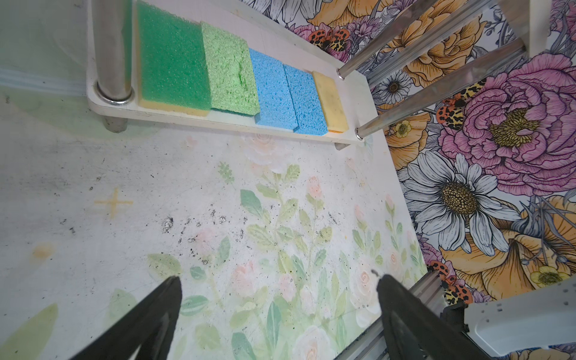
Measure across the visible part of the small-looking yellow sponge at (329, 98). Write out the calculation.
Actual size ≈ 12.0 cm
Opposite edges: (322, 74), (339, 132)
Apparent size = √((339 − 322)² + (132 − 74)²) = 60 px
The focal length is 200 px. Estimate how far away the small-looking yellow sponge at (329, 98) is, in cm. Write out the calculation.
Depth = focal length × actual size / apparent size = 200 × 12.0 / 60 = 40.0 cm
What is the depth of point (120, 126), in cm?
24.0
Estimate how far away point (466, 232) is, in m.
0.64
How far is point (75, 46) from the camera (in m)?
0.25
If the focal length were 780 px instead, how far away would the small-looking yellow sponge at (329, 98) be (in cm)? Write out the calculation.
Depth = focal length × actual size / apparent size = 780 × 12.0 / 60 = 156.0 cm
